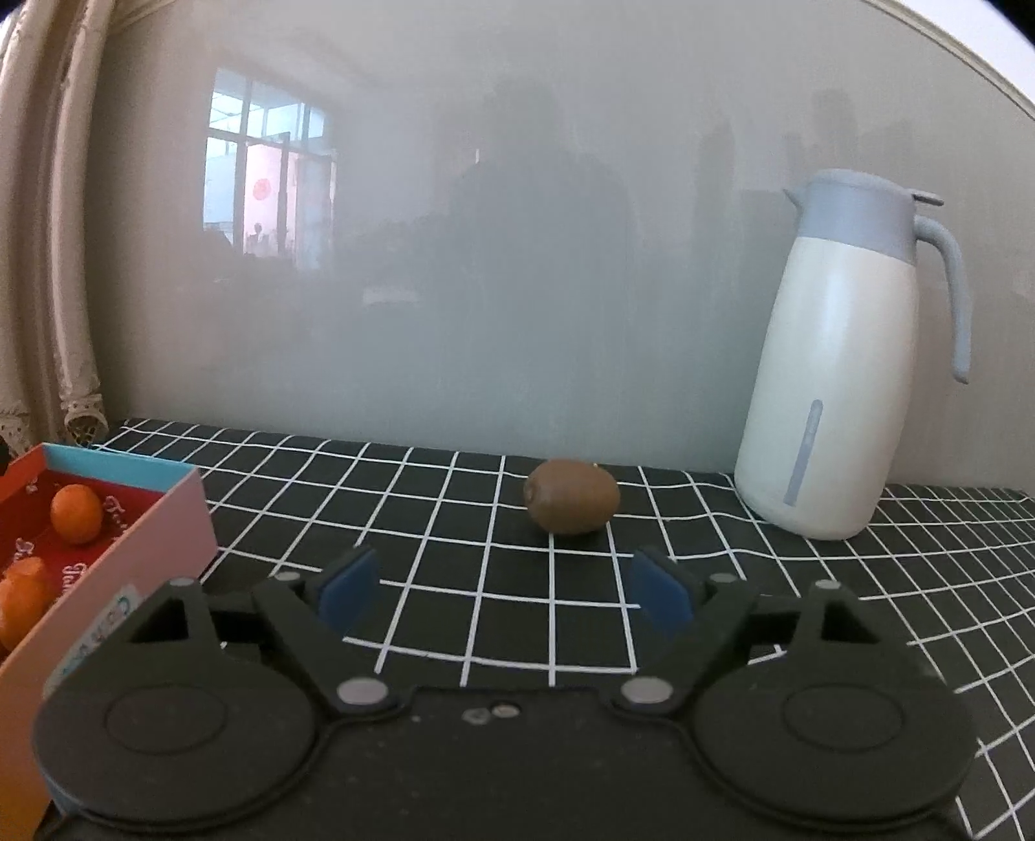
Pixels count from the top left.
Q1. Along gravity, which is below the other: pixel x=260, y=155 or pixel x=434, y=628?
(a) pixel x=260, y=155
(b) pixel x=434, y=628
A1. (b)

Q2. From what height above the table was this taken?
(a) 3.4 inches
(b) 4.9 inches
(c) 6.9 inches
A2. (c)

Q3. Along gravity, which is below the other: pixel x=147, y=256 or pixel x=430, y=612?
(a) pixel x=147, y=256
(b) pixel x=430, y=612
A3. (b)

